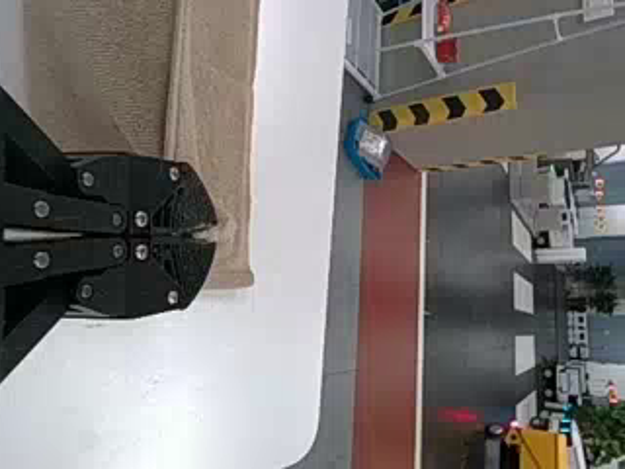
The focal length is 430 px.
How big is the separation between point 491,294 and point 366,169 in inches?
129.62

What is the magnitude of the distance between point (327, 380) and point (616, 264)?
547.82 inches

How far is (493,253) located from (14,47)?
525.4cm

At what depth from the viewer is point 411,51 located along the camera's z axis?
2292mm

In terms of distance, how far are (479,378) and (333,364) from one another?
2.798 meters

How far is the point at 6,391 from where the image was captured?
262mm

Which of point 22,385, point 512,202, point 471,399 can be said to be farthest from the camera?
point 512,202

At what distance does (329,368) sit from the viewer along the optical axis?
191.1 centimetres

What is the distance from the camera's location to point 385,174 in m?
2.545

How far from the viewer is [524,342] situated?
251.67 inches

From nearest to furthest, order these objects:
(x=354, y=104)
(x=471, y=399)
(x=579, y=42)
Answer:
(x=579, y=42)
(x=354, y=104)
(x=471, y=399)

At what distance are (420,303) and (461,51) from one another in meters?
1.635

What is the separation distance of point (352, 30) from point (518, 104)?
91.7cm

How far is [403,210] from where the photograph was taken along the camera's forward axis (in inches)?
108.32

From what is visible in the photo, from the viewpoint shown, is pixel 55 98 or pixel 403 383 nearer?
pixel 55 98

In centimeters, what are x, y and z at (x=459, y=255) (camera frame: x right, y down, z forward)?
(135.8, 18.9, 377.7)

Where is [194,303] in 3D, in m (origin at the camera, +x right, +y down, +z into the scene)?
(-0.097, 0.058, 0.365)

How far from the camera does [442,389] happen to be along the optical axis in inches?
125.59

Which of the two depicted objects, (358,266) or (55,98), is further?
(358,266)

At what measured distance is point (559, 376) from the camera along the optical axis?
25.459 feet

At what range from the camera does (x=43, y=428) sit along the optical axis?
0.896 ft

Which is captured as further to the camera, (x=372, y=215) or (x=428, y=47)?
(x=372, y=215)

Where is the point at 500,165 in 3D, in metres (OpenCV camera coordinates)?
(2.690, -0.990, 5.784)
